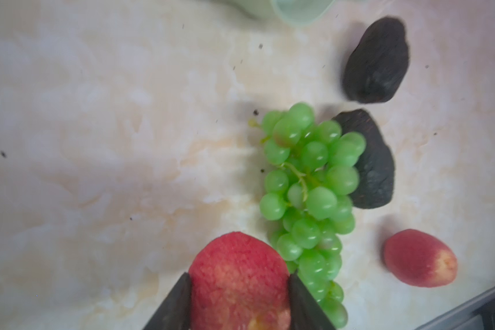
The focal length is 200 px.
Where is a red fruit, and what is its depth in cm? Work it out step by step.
Location: (238, 271)
Edges: (191, 291), (287, 289)
Span in the image = sqrt((287 - 191)^2 + (291 - 289)^2) = 96 px
True span ≈ 4.1 cm
Distance from the camera = focal length * true span / span in the image = 200 * 4.1 / 96 = 8.5 cm
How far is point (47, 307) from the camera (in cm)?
12.6
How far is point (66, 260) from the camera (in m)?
0.131
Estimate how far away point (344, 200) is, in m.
0.126
